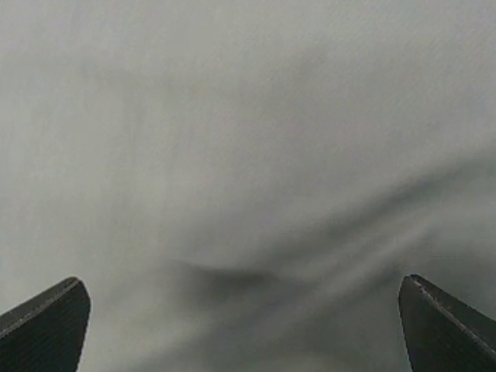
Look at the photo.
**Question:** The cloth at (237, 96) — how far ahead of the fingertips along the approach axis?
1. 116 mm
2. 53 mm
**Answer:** 2

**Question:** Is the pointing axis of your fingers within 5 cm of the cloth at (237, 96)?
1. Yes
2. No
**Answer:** 1

